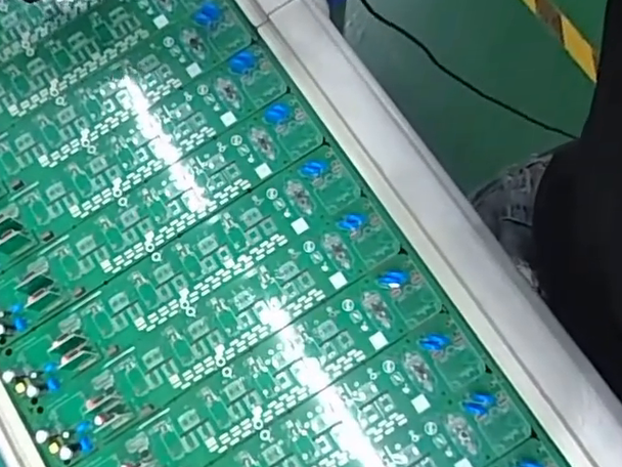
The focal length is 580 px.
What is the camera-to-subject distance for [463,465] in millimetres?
382

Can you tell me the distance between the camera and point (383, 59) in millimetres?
944

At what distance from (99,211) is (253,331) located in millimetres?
143

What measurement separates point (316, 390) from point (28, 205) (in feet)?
0.82

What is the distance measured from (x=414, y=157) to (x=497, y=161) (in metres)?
0.65

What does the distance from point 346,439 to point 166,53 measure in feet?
1.02

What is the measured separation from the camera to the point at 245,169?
0.42m

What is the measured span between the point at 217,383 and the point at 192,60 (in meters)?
0.24

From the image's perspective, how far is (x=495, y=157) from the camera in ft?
3.31

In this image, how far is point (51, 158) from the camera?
426mm

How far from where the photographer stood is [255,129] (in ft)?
1.41

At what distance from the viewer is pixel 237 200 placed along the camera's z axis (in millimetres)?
419

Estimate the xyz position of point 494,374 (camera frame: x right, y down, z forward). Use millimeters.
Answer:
(121, 93, 395)

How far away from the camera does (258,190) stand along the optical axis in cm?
42.0

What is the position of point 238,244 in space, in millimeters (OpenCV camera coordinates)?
(-52, 8, 412)

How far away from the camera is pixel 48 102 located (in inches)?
17.10

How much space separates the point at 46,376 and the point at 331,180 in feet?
0.80

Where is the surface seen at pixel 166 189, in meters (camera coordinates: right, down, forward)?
(-0.106, -0.032, 0.421)
